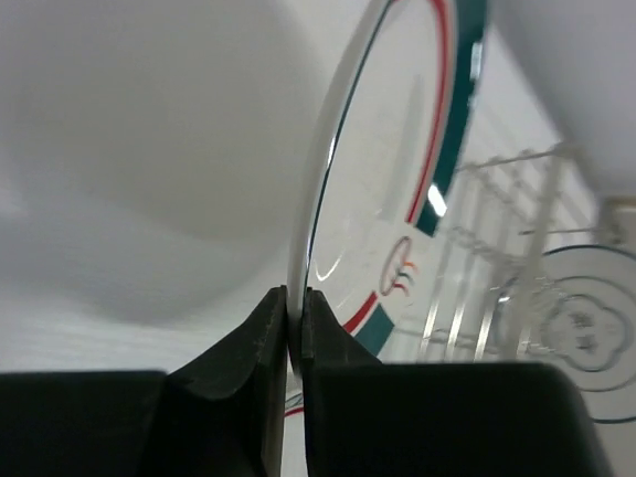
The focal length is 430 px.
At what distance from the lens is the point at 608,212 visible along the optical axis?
106.5 cm

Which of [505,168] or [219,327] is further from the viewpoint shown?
[505,168]

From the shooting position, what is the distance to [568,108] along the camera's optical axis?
681 mm

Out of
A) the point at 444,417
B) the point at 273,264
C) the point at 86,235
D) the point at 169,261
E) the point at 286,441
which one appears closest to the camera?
the point at 444,417

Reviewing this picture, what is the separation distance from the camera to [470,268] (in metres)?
0.488

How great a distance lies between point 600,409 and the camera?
47.1 centimetres

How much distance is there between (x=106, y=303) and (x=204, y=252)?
5.8cm

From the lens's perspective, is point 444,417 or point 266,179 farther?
point 266,179

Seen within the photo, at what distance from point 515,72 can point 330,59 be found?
0.320m

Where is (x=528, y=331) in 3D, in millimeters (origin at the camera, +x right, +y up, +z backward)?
(256, -114, -523)

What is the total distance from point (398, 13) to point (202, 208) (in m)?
0.141

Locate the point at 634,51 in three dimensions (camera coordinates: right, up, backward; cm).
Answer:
(38.7, 22.9, -53.0)

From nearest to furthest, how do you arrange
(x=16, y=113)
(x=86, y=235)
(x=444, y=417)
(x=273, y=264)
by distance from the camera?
(x=444, y=417) < (x=16, y=113) < (x=86, y=235) < (x=273, y=264)

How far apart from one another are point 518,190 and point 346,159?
47.4 cm

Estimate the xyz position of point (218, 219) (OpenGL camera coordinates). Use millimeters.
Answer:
(-57, 11, -247)

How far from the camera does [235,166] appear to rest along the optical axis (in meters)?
0.251

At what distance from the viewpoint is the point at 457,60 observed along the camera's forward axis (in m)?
0.201

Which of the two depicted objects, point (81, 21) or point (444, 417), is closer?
point (444, 417)

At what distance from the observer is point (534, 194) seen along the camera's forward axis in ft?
1.986

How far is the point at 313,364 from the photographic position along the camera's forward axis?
80 mm

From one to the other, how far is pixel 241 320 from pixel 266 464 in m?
0.196

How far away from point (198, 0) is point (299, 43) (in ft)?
0.233

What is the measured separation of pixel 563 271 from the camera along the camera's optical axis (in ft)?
1.699
